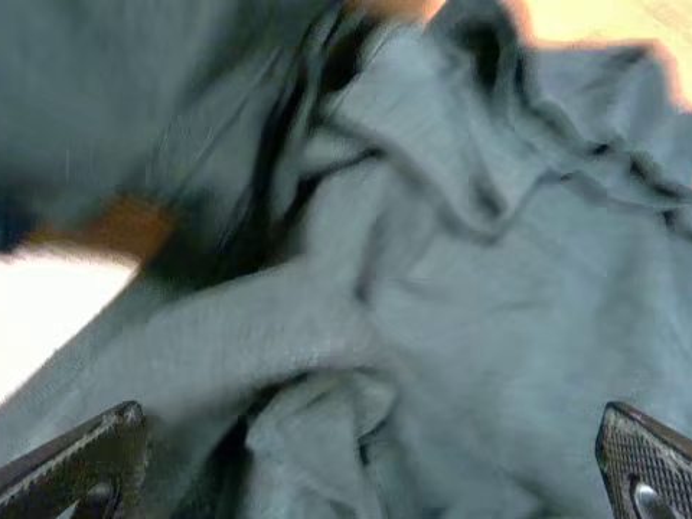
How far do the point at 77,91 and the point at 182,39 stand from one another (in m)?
0.028

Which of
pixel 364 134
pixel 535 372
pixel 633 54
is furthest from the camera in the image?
pixel 633 54

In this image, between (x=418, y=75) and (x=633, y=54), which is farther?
(x=633, y=54)

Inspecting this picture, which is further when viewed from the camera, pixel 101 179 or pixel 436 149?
pixel 436 149

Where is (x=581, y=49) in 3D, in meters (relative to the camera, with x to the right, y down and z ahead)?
(0.126, -0.112, 0.240)

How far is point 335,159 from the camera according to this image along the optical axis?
7.20 inches

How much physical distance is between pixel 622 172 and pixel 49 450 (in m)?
0.259

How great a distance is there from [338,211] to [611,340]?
148 mm

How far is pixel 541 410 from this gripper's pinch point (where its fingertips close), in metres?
0.139

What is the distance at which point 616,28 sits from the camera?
263 mm

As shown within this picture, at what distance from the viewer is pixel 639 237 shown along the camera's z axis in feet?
0.761

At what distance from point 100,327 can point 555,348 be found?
19.1 centimetres

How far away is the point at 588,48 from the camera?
243 millimetres

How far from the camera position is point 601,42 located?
25.9 cm

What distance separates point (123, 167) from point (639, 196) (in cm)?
24.1

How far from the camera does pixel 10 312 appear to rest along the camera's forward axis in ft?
0.602

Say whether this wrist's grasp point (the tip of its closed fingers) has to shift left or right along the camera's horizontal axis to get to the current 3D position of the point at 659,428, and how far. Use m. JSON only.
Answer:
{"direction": "right", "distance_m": 0.048}

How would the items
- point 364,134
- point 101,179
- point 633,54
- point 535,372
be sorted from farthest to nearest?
point 633,54
point 535,372
point 364,134
point 101,179

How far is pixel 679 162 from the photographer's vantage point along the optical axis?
0.770 ft

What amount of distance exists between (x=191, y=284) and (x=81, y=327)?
0.044 m

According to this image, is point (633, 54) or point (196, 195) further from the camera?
point (633, 54)

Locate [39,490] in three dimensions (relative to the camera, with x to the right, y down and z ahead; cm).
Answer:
(-4.3, 3.3, 6.8)

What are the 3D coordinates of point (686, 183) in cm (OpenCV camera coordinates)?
(18.0, -4.0, 23.3)

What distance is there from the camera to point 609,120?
22.3cm

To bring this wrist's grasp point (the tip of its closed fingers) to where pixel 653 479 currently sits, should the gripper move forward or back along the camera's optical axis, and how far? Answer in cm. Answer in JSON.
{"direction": "back", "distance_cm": 2.1}

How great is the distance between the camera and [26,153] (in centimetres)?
11.2

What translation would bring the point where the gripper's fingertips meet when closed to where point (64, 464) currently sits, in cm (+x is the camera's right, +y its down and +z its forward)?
(-4.8, -0.3, -2.2)
